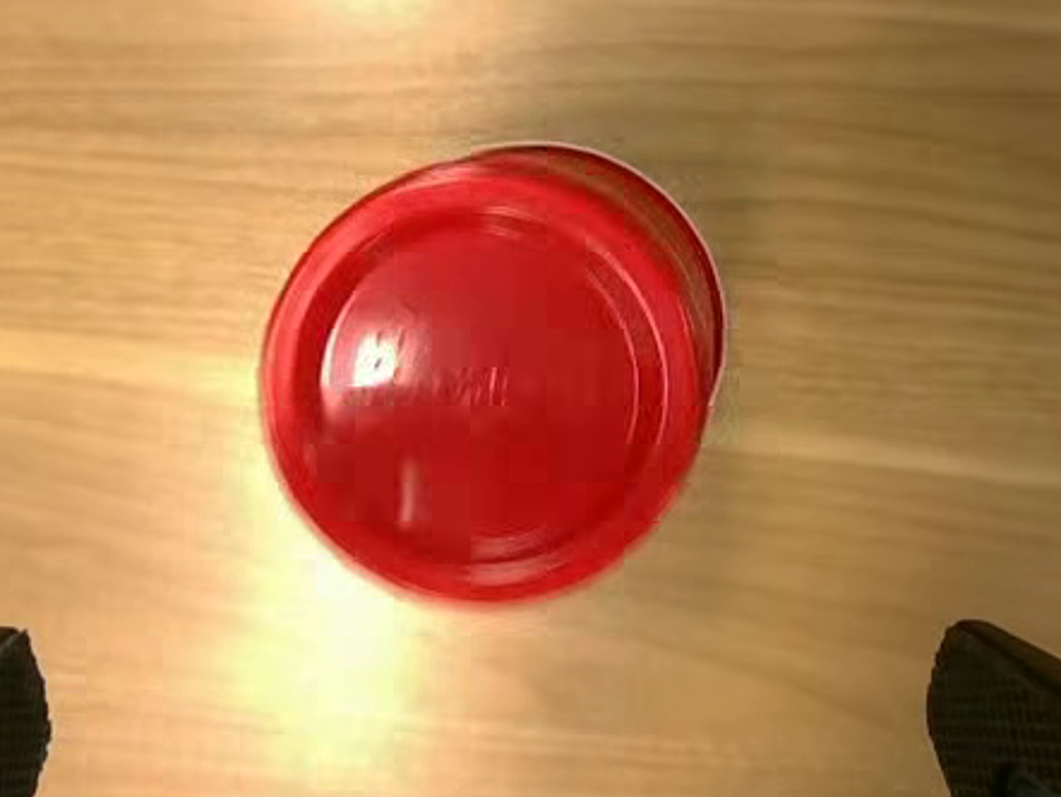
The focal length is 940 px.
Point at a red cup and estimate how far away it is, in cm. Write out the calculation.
Position in the image: (495, 354)
Edges: (494, 150), (494, 598)
Span in the image = 598 − 150 = 448 px
Physical span ≈ 6.2 cm
Distance from the camera = focal length × physical span ÷ span in the image = 940 × 6.2 ÷ 448 = 13.0 cm
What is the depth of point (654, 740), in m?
0.25
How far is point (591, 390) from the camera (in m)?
0.13
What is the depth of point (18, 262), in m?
0.25
